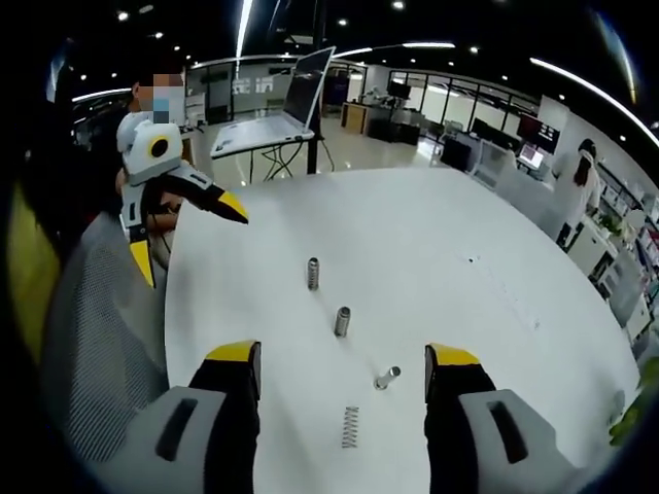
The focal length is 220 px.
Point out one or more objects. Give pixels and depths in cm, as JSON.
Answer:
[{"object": "loose spring", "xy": [350, 426], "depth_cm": 18.5}]

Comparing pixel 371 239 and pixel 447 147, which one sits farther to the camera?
pixel 447 147

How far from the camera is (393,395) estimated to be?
216 mm

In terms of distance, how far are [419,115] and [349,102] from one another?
1781 mm

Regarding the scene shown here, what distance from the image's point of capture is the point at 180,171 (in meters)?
0.210

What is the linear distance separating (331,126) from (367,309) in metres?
5.710

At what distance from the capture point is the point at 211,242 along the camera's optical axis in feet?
1.262

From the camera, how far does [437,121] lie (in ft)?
15.475

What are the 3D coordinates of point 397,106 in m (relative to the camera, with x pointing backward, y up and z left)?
(-4.249, 3.472, -1.414)

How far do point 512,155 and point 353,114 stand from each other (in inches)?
154.89

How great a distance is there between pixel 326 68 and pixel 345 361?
22.68 inches

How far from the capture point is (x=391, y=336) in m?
0.281

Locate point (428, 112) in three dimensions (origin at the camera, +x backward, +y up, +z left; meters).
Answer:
(-4.744, 3.819, -2.471)

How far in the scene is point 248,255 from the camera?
0.369 metres

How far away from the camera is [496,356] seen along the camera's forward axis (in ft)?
0.823

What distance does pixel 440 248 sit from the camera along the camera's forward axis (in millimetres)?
439

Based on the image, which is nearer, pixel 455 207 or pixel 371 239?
pixel 371 239

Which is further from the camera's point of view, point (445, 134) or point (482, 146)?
point (445, 134)
